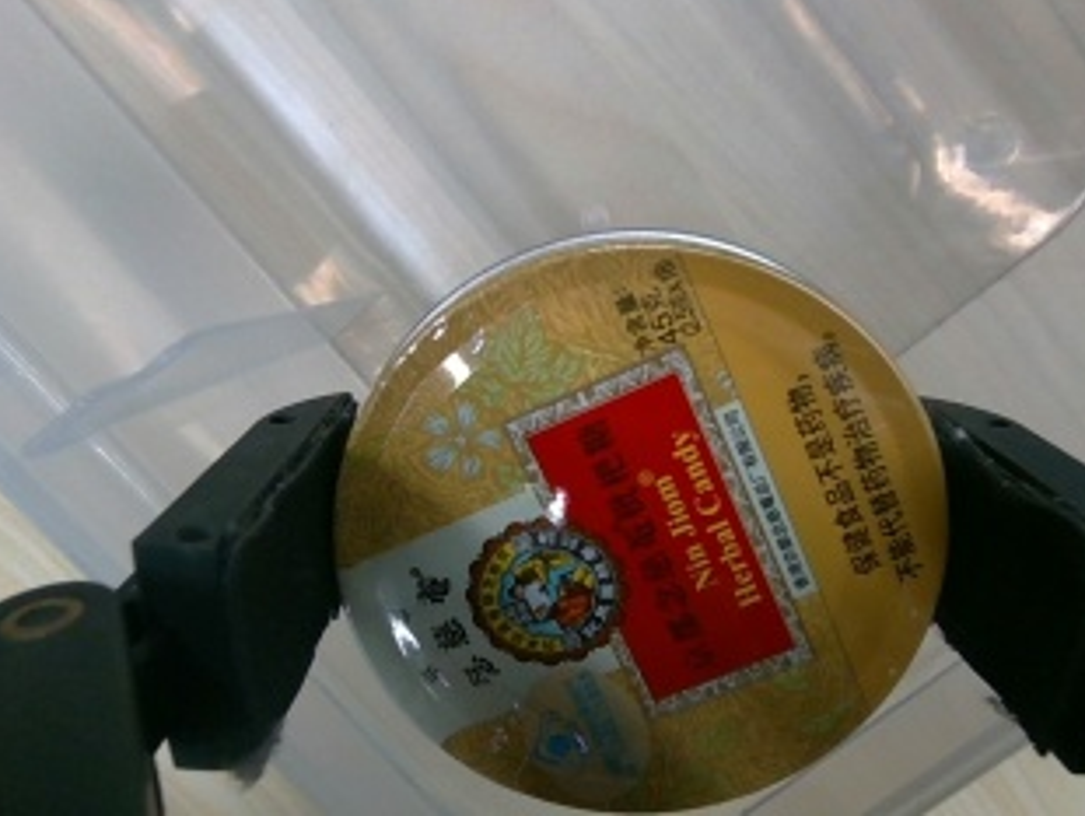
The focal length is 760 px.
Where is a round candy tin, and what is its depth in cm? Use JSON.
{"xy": [642, 492], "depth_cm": 7.3}
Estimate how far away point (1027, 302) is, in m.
0.183
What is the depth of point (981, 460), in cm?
7.6
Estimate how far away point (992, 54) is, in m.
0.173
